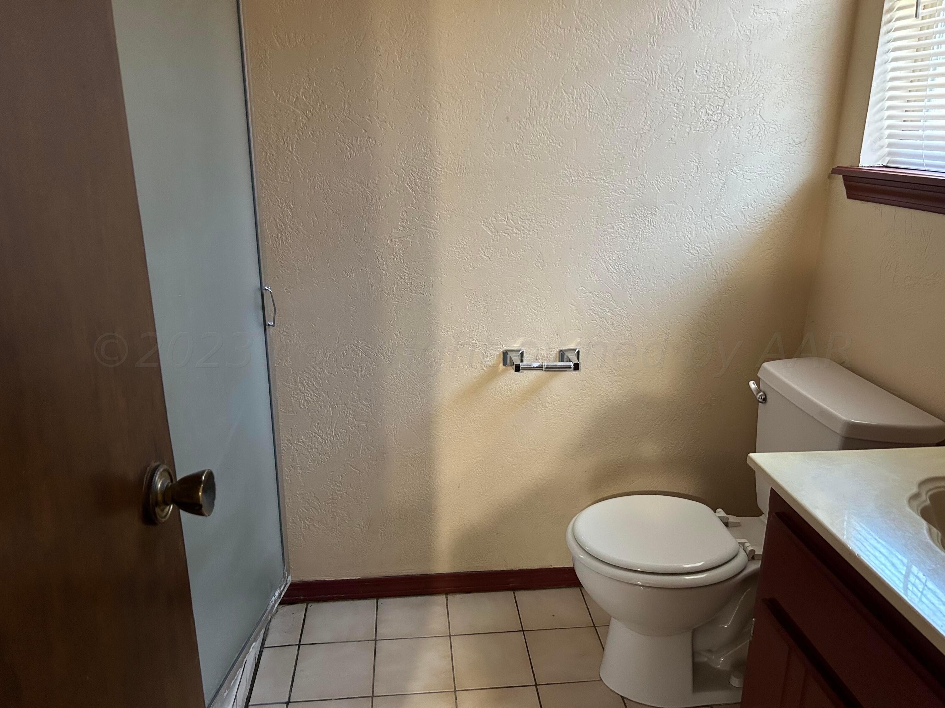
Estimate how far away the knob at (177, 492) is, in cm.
80.1
